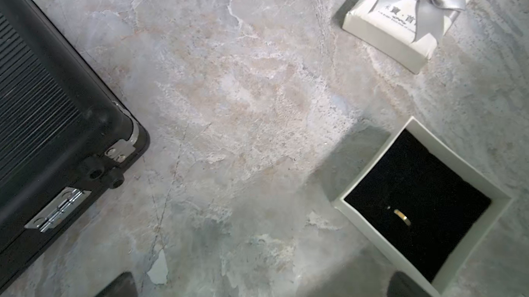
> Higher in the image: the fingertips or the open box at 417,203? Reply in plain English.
The open box at 417,203 is higher in the image.
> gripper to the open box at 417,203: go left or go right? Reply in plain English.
My answer: right.
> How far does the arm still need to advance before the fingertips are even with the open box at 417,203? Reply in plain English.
Around 69 mm forward.
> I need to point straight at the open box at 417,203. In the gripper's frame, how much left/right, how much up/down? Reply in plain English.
You'd move 102 mm right and 26 mm down.
